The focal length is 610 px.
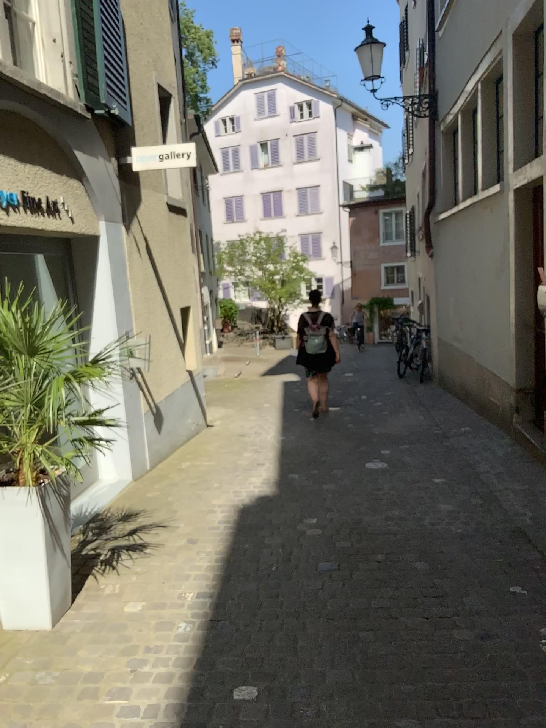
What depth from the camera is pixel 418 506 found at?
4.21m

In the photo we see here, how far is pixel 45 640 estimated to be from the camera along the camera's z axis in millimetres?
2758

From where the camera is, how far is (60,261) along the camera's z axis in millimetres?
4785

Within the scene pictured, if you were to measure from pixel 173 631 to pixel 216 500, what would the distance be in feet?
5.96

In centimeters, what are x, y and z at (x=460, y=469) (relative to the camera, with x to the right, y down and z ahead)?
(151, 87, 494)

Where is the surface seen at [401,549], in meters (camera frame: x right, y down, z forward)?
(0.73, 1.08, 3.53)

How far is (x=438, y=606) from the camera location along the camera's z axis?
2.88 m

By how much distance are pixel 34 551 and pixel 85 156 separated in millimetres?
3052

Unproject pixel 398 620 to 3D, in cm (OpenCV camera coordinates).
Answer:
(56, 117, 277)

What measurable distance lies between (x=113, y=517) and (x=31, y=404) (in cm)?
155

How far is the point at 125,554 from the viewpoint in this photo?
365 centimetres

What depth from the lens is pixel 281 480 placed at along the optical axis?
499 cm

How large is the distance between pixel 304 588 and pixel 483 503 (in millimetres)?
1670

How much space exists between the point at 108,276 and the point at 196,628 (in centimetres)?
303

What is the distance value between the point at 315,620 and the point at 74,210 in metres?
3.25

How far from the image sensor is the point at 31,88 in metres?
3.80

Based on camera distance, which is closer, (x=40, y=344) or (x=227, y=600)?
(x=40, y=344)

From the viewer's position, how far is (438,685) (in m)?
2.30

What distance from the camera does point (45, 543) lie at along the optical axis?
9.20 ft
